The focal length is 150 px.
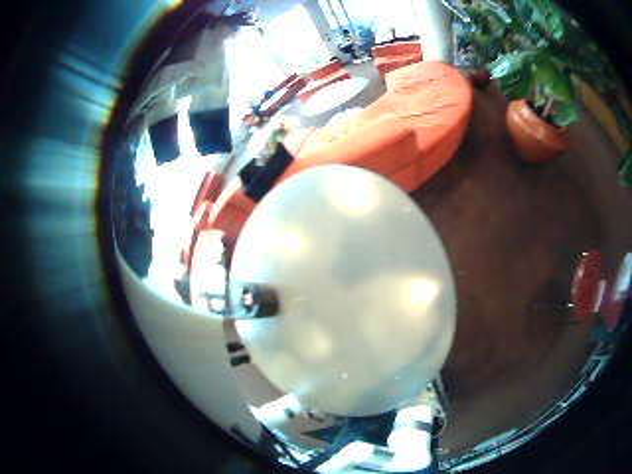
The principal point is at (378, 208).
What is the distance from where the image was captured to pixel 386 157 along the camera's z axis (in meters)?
0.77

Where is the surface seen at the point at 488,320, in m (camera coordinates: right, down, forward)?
(0.747, 0.766, 0.695)

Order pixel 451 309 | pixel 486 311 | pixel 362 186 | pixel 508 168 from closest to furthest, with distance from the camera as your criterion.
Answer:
1. pixel 451 309
2. pixel 362 186
3. pixel 486 311
4. pixel 508 168

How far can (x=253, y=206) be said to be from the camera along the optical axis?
1246mm

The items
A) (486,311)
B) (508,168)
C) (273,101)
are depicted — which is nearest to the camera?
(486,311)

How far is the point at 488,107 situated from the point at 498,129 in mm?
473

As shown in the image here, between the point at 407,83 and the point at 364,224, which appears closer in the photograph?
the point at 364,224

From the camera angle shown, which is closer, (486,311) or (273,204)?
(273,204)

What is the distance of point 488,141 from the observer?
4.025 ft

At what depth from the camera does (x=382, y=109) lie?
3.885 ft

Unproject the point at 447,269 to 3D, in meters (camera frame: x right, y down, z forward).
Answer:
(0.155, 0.139, 0.305)

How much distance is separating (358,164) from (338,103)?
3.671 ft

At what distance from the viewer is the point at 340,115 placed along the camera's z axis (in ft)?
6.22

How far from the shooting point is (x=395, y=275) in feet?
1.08

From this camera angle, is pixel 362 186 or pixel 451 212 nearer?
pixel 362 186

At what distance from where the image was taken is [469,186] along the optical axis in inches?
44.06

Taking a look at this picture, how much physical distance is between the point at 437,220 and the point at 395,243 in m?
0.84

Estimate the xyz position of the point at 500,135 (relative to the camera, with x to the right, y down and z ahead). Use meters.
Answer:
(1.323, -0.802, 1.214)

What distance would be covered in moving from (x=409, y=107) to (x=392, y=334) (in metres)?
1.45

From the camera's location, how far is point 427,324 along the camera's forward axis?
26.6 cm

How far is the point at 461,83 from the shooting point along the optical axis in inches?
44.35

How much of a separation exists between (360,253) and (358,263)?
0.084 feet

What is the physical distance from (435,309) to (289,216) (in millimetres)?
539
